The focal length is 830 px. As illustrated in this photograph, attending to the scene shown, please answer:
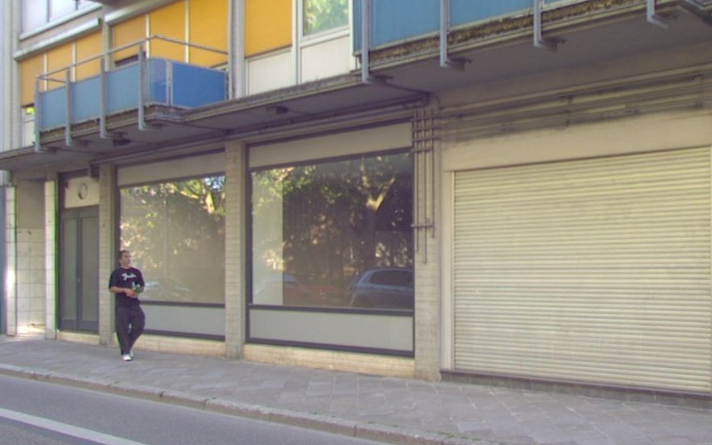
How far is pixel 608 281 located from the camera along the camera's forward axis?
29.0 feet

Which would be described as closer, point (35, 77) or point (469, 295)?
point (469, 295)

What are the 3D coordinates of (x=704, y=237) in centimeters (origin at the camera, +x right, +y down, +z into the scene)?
(348, 14, 812)

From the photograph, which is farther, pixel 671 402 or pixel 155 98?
pixel 155 98

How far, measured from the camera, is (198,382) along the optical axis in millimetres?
11062

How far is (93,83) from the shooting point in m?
13.7

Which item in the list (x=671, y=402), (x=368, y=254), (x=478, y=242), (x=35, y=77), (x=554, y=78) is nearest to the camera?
(x=671, y=402)

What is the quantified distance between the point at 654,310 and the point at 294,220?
463 inches

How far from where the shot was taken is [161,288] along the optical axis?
16.7m

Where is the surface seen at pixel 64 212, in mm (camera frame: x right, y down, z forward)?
(-6008, -189, 17586)

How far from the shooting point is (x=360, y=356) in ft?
37.1

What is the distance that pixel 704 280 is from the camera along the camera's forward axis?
319 inches

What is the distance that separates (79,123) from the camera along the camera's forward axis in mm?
13986

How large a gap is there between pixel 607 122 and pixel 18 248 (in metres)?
14.4

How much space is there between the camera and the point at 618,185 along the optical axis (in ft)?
29.0

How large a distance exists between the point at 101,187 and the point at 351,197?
256 inches

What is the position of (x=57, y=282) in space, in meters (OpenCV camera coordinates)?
(-6.12, 1.23, 17.49)

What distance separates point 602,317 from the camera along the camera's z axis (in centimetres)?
884

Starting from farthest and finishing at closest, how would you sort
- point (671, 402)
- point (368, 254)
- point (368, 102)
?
point (368, 254), point (368, 102), point (671, 402)

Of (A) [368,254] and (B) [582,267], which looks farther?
(A) [368,254]

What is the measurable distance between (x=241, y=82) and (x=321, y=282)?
735 cm

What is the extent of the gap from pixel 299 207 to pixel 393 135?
8.56m

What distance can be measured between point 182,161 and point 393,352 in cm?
576
